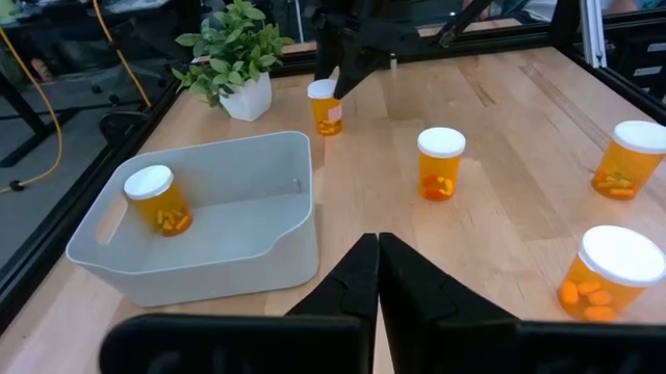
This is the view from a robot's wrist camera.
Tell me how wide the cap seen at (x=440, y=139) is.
46 millimeters
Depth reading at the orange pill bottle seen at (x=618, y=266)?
211 millimeters
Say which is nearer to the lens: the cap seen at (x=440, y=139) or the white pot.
the cap
